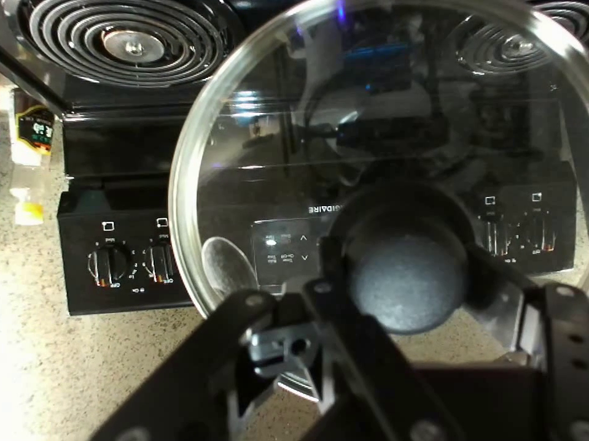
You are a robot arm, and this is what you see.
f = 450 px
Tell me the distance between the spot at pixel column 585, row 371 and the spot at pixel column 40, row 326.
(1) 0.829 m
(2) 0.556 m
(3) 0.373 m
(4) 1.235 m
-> 1
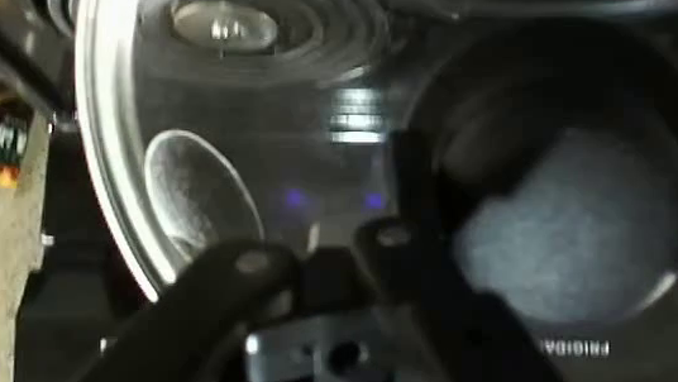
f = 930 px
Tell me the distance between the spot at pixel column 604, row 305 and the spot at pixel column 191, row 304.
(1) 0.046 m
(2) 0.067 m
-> 2
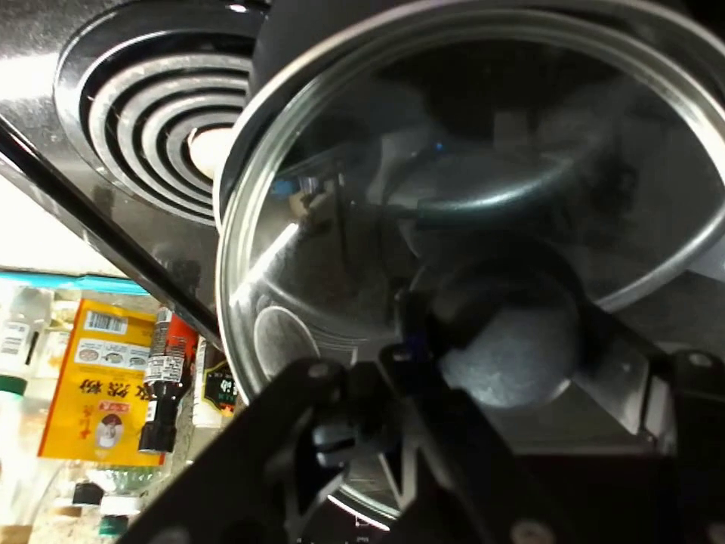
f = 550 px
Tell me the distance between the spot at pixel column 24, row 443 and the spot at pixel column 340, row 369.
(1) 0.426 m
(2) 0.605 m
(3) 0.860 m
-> 2
